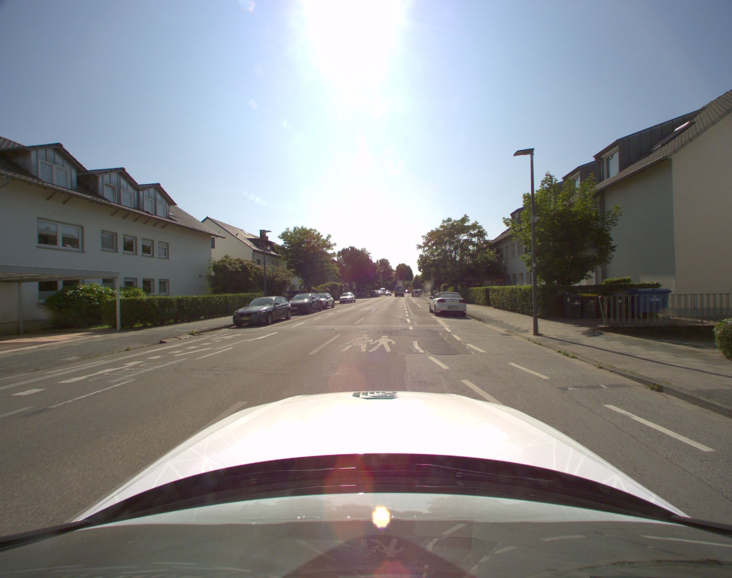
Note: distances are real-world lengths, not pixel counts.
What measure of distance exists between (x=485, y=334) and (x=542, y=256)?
6323 mm

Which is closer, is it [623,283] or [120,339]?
[120,339]

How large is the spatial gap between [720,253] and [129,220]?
30935 millimetres

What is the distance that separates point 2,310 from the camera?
12121 millimetres

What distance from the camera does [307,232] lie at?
122 feet

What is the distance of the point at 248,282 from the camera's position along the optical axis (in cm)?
2402

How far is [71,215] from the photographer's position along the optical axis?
1477cm

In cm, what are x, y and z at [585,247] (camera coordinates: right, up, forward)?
(919, 170, 1177)

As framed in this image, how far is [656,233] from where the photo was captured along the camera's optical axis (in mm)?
12180

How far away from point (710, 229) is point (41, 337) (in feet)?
88.9

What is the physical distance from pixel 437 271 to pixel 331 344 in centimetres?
2868

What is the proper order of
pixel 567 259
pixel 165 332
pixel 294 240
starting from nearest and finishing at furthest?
pixel 165 332 < pixel 567 259 < pixel 294 240

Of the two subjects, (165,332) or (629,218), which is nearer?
(165,332)

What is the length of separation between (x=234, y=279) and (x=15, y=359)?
17283 mm

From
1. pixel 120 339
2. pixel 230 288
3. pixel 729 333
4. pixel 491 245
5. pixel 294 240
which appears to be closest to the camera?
pixel 729 333

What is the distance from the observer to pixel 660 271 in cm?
1203

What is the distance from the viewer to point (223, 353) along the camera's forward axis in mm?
7046

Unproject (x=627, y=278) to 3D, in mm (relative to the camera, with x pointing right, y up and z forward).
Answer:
(11560, 398, 12340)

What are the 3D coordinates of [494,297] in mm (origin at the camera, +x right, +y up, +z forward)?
(8519, -701, 18973)

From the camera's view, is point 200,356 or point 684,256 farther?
point 684,256

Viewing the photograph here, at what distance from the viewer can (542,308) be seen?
40.2 ft

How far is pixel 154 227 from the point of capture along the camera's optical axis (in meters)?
19.7

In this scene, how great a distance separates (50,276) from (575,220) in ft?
71.6
